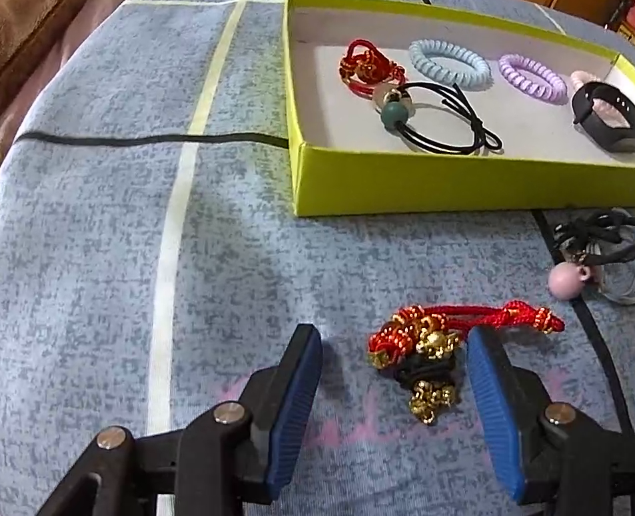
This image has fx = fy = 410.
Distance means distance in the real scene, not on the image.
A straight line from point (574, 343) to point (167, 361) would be 143 mm long.
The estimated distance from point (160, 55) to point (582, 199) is 245 mm.
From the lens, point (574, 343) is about 131 mm away.
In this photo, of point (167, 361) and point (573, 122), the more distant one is point (573, 122).
